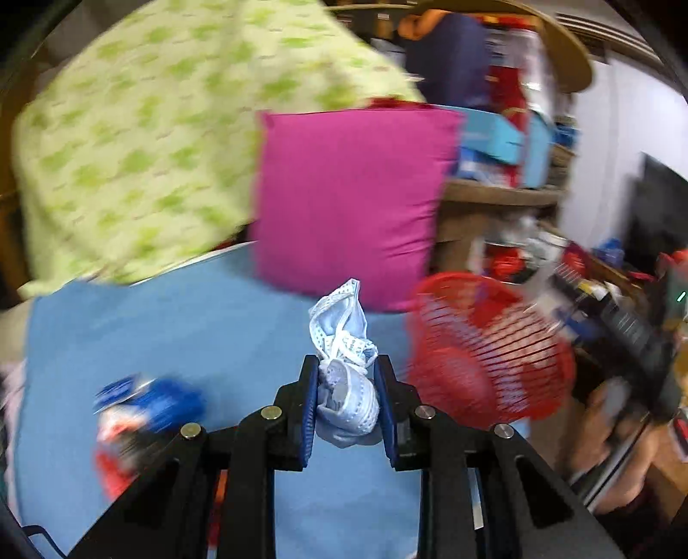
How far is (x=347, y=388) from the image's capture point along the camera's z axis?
95 millimetres

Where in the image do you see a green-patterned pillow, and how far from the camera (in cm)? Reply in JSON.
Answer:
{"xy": [142, 142], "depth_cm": 60.9}

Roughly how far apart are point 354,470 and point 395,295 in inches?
11.54

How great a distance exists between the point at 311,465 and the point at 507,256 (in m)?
1.26

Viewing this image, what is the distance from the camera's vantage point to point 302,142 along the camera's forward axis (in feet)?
1.29

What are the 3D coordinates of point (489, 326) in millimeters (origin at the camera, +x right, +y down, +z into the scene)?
(237, 50, 382)

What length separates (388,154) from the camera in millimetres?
348

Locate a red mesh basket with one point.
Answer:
(486, 348)

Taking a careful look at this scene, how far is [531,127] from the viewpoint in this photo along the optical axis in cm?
56.5

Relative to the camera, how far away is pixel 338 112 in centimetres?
38.1

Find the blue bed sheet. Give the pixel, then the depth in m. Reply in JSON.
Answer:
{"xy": [172, 327], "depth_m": 0.431}

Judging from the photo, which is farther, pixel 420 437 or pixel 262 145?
pixel 262 145

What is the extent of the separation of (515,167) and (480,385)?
0.68 m

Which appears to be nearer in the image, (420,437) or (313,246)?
(420,437)

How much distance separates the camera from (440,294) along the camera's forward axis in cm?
36.3

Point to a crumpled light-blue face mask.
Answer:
(344,344)

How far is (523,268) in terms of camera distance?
44.40 inches

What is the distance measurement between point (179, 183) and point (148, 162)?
160 millimetres

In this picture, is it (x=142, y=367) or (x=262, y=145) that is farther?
(x=262, y=145)

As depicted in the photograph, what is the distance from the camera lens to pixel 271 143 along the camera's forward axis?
42.2cm

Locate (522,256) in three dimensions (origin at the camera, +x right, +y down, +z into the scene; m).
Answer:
(0.902, -0.193, 1.105)

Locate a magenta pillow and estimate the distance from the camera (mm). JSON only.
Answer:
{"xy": [348, 202], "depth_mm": 386}
